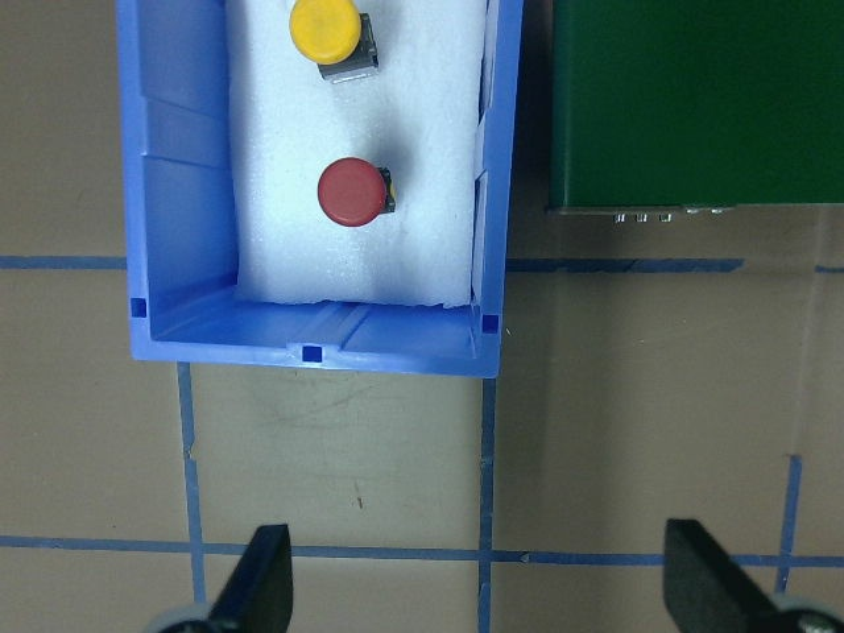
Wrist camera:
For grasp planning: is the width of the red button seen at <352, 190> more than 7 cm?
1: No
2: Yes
1: No

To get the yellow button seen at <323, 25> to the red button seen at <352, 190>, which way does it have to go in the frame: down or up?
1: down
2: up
1: down

